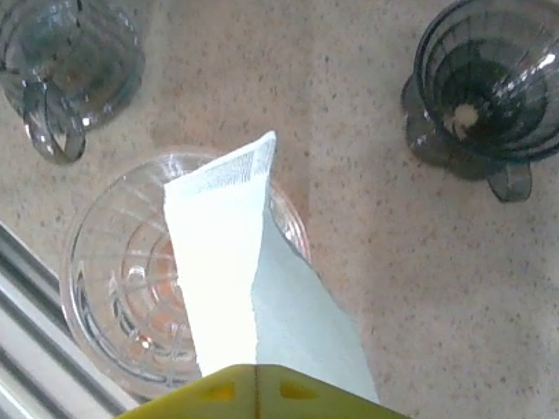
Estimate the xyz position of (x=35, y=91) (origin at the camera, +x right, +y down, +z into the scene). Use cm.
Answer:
(-15.1, -7.3, 32.1)

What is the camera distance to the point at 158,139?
0.401m

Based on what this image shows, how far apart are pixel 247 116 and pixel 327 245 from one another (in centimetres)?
11.2

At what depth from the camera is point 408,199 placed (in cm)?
38.9

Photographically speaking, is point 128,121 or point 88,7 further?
point 128,121

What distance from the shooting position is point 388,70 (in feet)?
1.318

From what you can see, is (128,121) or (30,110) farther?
(128,121)

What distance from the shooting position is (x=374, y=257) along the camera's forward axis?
0.385m

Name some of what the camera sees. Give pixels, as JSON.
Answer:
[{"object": "clear dripper", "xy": [118, 297]}]

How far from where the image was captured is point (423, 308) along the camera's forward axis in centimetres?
37.9

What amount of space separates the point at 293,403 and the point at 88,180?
1.174 feet

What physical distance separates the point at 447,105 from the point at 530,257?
0.120 metres

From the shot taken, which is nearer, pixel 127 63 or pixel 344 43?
pixel 127 63

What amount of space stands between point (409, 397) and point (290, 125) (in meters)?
0.207

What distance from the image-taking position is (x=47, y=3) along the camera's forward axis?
0.377 m

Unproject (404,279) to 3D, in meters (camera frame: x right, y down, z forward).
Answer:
(0.087, 0.049, 0.382)

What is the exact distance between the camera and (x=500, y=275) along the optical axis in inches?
14.98

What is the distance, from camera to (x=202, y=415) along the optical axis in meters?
0.072
